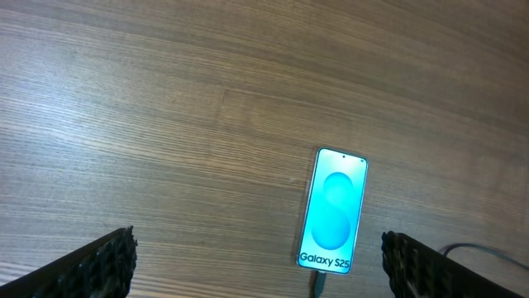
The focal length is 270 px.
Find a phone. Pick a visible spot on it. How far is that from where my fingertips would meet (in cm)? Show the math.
Where the fingertips would meet: at (262, 244), depth ≈ 9.5 cm
Phone: at (327, 243), depth ≈ 32.3 cm
Forward = object depth − fingertip depth = 32.3 − 9.5 = 22.8 cm
Right of the fingertips ≈ 7.7 cm
Down from the fingertips ≈ 8.0 cm
Distance = √(forward² + right² + down²) = √(22.8² + 7.7² + 8.0²) = 25.4 cm
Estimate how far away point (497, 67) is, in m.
0.427
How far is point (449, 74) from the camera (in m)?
0.404
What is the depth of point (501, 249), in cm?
39.0
